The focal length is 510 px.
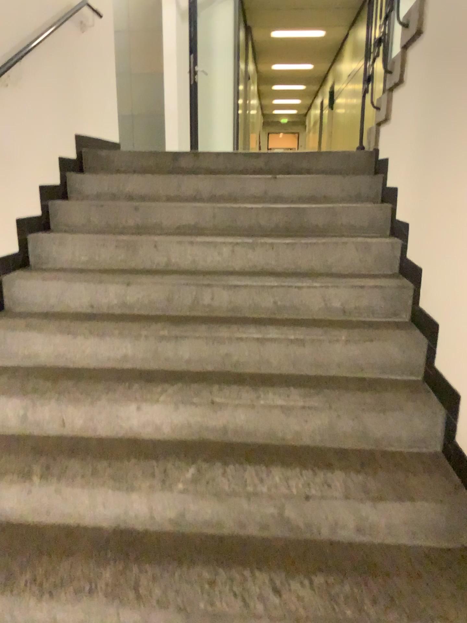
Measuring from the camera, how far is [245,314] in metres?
2.36

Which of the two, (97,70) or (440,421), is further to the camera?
(97,70)

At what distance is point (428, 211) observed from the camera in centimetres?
212

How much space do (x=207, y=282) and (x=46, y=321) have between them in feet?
2.58

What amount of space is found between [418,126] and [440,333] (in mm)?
935

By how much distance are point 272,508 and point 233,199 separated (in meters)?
1.89

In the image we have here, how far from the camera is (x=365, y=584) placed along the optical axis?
4.77ft

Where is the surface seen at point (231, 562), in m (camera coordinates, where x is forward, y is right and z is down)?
(1.54, 0.00, 0.77)

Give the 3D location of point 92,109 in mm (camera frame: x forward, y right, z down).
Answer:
(3670, -1001, -1394)

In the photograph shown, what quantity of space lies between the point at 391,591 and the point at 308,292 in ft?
4.32

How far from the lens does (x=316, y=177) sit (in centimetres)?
321

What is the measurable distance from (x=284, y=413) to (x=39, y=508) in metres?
0.90

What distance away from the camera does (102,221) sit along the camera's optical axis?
2.95 metres

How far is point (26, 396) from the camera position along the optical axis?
1951 mm

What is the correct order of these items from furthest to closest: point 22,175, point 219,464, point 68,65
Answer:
1. point 68,65
2. point 22,175
3. point 219,464

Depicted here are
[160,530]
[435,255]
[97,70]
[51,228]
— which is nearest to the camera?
[160,530]

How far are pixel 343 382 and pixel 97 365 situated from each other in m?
1.00

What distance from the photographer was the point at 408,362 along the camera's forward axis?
207 cm

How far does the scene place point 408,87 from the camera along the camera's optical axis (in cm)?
242

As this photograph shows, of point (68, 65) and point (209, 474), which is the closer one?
point (209, 474)

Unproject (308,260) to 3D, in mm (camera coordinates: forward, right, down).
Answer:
(2619, 390, -226)

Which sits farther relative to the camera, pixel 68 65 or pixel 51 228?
pixel 68 65

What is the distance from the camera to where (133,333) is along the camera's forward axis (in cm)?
229
